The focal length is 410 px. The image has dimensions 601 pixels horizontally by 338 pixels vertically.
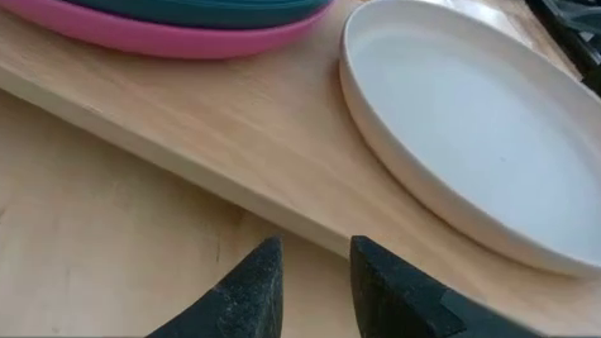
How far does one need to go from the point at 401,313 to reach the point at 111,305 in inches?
4.62

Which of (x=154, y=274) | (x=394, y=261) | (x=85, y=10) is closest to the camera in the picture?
(x=394, y=261)

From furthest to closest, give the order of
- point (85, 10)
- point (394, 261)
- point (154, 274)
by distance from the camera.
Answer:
point (154, 274)
point (85, 10)
point (394, 261)

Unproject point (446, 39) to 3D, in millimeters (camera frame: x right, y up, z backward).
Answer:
(90, 80, -258)

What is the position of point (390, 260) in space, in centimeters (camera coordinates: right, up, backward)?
(1.9, -2.0, -8.9)

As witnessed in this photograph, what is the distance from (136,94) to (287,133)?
59 millimetres

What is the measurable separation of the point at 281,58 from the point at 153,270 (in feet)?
0.360

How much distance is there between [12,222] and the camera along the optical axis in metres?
0.151

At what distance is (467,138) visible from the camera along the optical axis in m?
0.204

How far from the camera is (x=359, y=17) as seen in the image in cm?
21.0

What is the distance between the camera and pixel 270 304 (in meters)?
0.075

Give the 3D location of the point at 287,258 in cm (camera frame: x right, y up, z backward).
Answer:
(-0.6, -4.1, -18.8)

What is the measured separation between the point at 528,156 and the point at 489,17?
348mm

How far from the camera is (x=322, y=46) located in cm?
21.2

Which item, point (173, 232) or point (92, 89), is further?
point (173, 232)

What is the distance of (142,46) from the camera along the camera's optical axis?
14.7 cm

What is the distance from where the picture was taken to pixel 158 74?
0.160 metres

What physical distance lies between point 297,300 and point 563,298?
0.350ft

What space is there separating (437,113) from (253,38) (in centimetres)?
10.2

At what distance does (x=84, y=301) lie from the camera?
0.469 ft

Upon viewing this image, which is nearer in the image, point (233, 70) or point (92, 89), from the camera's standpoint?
point (92, 89)

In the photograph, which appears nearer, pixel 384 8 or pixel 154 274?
pixel 154 274

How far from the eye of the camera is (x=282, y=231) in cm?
19.8
